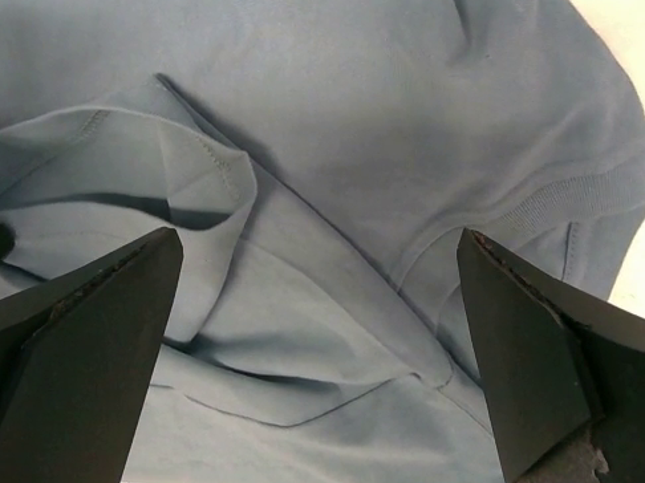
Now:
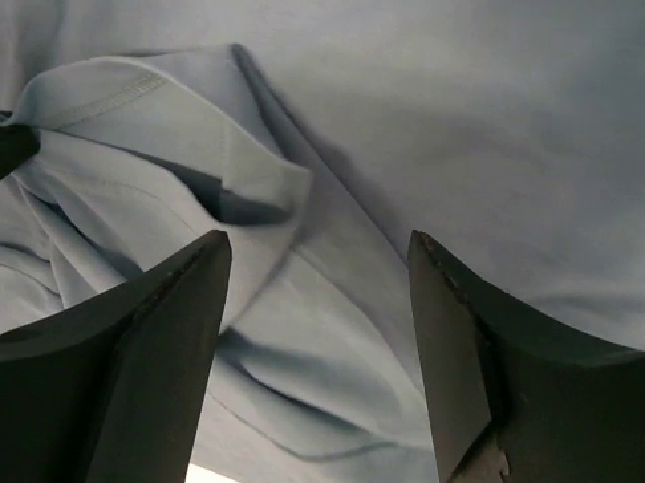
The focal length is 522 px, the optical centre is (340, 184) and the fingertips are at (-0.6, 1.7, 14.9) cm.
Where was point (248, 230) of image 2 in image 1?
[202, 232]
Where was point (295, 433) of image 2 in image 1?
[274, 407]
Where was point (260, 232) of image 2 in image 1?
[214, 230]
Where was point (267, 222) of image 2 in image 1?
[219, 222]
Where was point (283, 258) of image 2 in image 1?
[238, 248]
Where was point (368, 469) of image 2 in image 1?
[345, 422]
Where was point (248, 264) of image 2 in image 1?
[208, 266]
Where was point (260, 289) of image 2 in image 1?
[224, 287]
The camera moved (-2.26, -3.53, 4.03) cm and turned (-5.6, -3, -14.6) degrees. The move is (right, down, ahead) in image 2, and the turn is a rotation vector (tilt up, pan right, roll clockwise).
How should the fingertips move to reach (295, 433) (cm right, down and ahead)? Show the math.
Match in image 1: (274, 407)
Lens distortion: small
Corrected for the turn = (274, 407) rotated by (5.6, 3, 14.6) degrees = (258, 329)
Disparity in y = 329 - 433 = -104 px
Pixels from centre = 329 - 184 = 145 px
Depth = (focal length * move down - pixels from centre * move ahead) / disparity = (522 * (-3.53) - 145 * 4.03) / (-104) = (-1842.66 - 584.35) / (-104) = -2427.01 / (-104) = 23.3 cm
Right of the camera = (x - centre x) * depth / focal length = (295 - 340) * 23.3 / 522 = -2.0 cm
Down from the camera = (y - centre y) * depth / focal length = (433 - 184) * 23.3 / 522 = 11.1 cm
Offset = (right, down, depth) - fingertips = (-2.0, 11.1, 23.3) - (-0.6, 1.7, 14.9) = (-1.4, 9.4, 8.4) cm
Would the fingertips close on that exact spot? no
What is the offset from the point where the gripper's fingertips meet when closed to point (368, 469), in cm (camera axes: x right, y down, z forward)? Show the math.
Match in image 1: (345, 422)
Lens distortion: small
Corrected for the turn = (345, 422) rotated by (5.6, 3, 14.6) degrees = (320, 360)
Disparity in y = 360 - 469 = -109 px
Pixels from centre = 360 - 184 = 176 px
Depth = (focal length * move down - pixels from centre * move ahead) / disparity = (522 * (-3.53) - 176 * 4.03) / (-109) = (-1842.66 - 709.28) / (-109) = -2551.94 / (-109) = 23.4 cm
Right of the camera = (x - centre x) * depth / focal length = (368 - 340) * 23.4 / 522 = 1.3 cm
Down from the camera = (y - centre y) * depth / focal length = (469 - 184) * 23.4 / 522 = 12.8 cm
Offset = (right, down, depth) - fingertips = (1.3, 12.8, 23.4) - (-0.6, 1.7, 14.9) = (1.9, 11.1, 8.5) cm
Would the fingertips close on that exact spot? no
